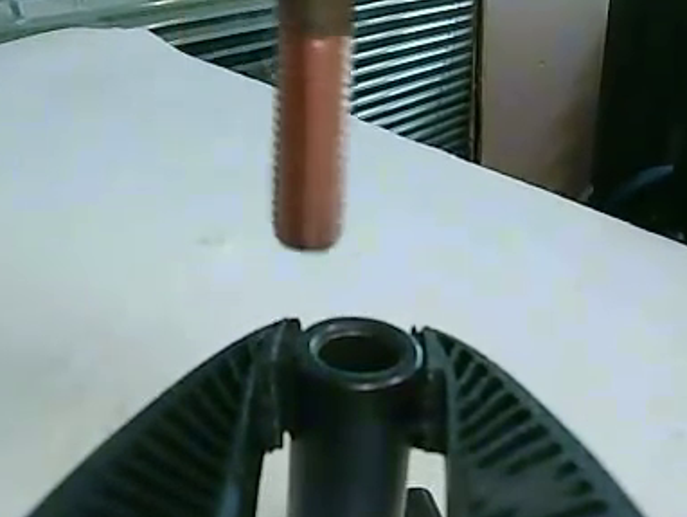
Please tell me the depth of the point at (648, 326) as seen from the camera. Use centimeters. About 39.1 cm.
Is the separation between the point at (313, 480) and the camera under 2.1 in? No
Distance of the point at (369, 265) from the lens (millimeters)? Approximately 422 mm.
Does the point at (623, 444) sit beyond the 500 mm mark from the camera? No
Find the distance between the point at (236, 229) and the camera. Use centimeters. It's about 44.8 cm away.
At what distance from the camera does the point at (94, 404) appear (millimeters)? 321 mm or so.
